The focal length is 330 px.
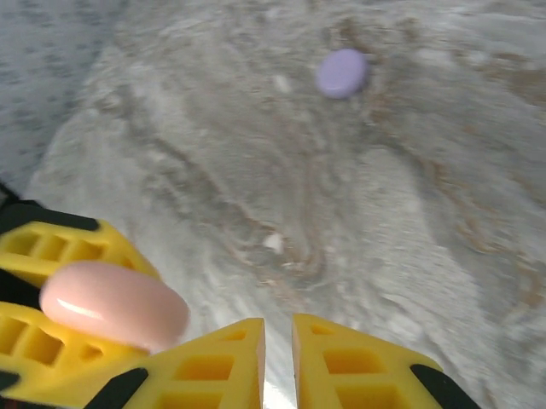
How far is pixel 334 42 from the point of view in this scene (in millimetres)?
351

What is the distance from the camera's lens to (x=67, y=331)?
110mm

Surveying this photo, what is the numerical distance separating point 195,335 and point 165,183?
0.19 meters

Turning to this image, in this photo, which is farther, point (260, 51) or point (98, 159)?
point (98, 159)

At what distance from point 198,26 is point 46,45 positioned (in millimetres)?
322

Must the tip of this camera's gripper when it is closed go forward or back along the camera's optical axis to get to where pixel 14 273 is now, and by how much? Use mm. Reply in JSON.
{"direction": "forward", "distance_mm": 34}

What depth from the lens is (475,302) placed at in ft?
0.75

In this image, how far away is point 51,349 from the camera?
11.4cm

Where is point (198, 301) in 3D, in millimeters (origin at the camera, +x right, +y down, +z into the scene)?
(-78, 100, 344)

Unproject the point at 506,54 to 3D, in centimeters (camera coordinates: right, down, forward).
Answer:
(18.5, -12.0, 26.3)

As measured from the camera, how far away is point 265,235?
0.33 metres

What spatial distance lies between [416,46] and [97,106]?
19.83 inches

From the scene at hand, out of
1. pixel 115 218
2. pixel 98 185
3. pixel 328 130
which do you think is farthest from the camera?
pixel 98 185

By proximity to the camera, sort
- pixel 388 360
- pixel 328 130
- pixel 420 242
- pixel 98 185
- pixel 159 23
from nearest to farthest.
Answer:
1. pixel 388 360
2. pixel 420 242
3. pixel 328 130
4. pixel 98 185
5. pixel 159 23

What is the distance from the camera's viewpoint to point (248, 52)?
0.41 metres

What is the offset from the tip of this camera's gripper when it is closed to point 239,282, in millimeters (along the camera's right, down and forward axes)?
(-35, 41, 233)

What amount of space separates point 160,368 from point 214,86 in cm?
41.1

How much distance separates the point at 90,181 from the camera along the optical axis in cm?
50.8

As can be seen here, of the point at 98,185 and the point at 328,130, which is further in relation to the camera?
the point at 98,185

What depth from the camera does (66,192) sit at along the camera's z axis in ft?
1.75

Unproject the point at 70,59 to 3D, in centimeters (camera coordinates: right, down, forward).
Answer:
(-38.9, -27.9, 63.0)

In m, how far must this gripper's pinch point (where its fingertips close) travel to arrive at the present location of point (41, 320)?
0.08

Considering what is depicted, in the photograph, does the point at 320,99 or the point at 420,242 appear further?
the point at 320,99

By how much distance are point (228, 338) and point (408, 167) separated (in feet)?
0.80

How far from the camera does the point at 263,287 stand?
312mm

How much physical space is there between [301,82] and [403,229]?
0.635ft

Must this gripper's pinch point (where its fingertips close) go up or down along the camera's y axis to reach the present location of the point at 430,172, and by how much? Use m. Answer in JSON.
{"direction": "up", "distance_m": 0.061}
